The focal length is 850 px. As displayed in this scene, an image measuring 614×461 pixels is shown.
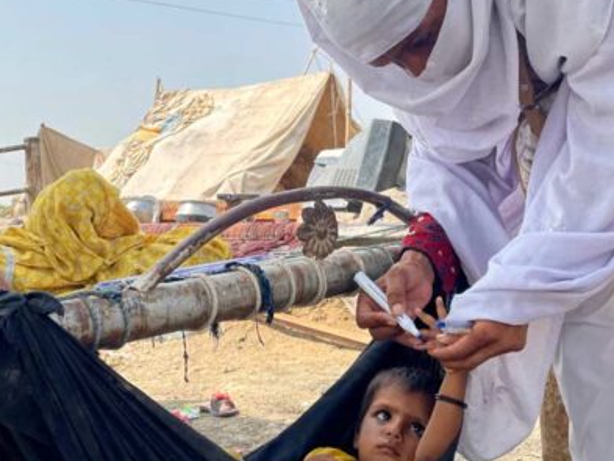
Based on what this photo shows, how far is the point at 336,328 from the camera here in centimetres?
552

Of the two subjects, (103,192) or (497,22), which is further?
(103,192)

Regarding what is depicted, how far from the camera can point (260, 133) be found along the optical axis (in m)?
11.3

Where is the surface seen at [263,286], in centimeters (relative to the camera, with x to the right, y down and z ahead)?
(-10, 12, 189)

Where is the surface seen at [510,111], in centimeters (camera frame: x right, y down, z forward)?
(36, -21, 154)

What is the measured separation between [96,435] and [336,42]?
29.8 inches

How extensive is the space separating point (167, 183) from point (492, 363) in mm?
9828

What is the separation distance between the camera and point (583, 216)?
1382mm

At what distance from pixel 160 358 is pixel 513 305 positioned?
417cm

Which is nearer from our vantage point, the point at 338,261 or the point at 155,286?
the point at 155,286

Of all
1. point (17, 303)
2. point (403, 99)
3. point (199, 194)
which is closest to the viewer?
point (17, 303)

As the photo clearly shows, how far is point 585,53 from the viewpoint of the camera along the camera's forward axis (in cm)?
134

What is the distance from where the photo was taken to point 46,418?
4.32ft

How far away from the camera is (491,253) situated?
181 cm

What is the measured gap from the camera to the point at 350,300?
18.0ft

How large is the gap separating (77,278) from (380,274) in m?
1.37

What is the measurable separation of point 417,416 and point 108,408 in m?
0.80

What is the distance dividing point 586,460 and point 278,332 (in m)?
3.91

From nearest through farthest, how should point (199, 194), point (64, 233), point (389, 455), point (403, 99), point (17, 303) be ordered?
1. point (17, 303)
2. point (403, 99)
3. point (389, 455)
4. point (64, 233)
5. point (199, 194)

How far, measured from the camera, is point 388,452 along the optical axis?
1.89 meters

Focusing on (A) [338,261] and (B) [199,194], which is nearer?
(A) [338,261]

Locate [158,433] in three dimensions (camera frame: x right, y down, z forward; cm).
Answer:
(-24, 33, 136)

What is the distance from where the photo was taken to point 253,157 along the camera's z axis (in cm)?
1090
